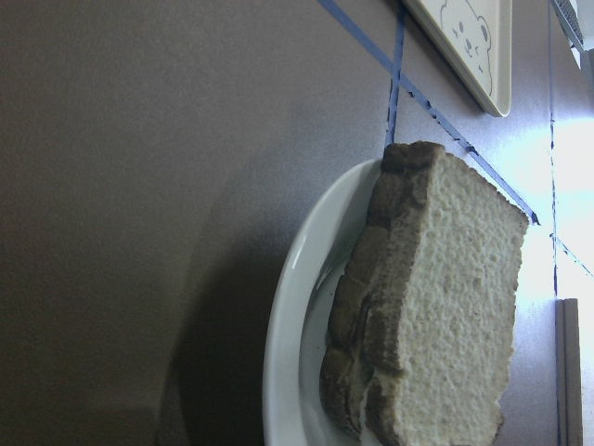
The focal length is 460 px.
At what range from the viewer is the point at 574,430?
56.1 centimetres

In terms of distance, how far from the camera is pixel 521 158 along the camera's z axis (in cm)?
52.3

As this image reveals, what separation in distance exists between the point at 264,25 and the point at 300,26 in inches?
1.12

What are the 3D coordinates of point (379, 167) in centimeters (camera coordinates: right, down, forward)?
(1.9, -2.6, 21.1)

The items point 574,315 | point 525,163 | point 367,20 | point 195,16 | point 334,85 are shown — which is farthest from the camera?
point 574,315

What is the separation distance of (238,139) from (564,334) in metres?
0.544

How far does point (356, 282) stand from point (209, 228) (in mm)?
67

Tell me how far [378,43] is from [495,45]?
237mm

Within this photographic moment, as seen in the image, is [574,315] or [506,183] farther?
[574,315]

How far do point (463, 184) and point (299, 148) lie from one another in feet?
0.288

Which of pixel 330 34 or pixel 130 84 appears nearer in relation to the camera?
pixel 130 84

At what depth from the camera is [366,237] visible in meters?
0.200

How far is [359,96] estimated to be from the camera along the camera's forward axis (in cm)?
29.1

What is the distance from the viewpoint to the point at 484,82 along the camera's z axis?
45.4 centimetres

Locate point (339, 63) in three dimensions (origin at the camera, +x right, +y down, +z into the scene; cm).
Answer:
(0.1, -9.8, 27.8)

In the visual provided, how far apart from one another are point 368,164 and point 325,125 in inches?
2.69

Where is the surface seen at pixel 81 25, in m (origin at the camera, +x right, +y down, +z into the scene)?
(-0.094, -0.072, 0.165)

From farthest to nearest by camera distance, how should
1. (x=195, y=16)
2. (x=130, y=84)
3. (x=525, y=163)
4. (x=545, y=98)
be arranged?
(x=545, y=98), (x=525, y=163), (x=195, y=16), (x=130, y=84)

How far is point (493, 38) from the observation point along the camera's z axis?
1.602 feet

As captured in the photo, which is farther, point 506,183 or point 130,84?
point 506,183

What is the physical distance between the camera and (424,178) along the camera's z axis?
198 millimetres

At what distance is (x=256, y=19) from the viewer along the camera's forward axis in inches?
9.09

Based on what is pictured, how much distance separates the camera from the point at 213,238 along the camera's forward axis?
0.644 ft
